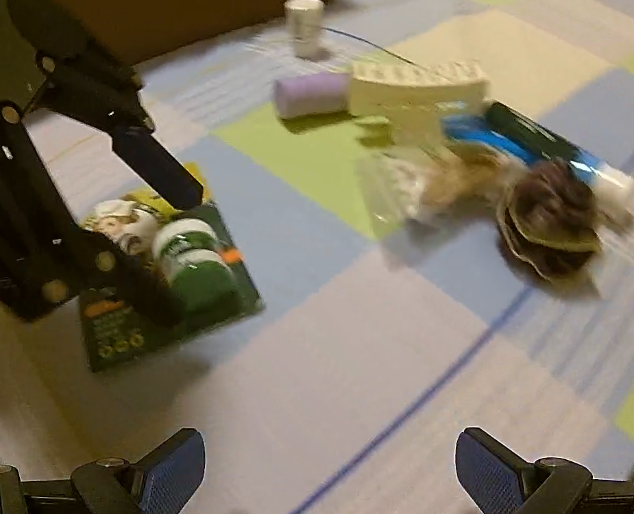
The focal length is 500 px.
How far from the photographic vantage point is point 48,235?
5.70 inches

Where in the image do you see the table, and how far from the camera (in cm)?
[395,374], 21.9 cm

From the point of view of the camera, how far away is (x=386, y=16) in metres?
0.456

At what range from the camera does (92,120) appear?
20.5 centimetres

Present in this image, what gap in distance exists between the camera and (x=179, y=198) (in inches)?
9.23

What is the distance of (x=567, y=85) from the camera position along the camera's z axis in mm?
378

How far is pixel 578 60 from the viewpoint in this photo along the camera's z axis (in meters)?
0.410

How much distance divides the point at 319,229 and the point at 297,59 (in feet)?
0.639

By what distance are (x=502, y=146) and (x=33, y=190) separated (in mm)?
258

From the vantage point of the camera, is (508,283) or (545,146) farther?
(545,146)

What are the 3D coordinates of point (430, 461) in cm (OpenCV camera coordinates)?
(4.6, 8.2, 19.3)

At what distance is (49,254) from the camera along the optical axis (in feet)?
0.470

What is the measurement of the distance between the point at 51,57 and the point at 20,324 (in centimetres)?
14.4

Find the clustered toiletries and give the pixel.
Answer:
[464, 133]

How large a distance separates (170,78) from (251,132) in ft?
0.381

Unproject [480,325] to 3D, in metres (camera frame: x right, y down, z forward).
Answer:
(0.077, 0.031, 0.234)

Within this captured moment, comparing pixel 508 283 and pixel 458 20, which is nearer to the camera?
pixel 508 283

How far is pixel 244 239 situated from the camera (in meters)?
0.274

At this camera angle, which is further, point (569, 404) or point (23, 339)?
point (23, 339)
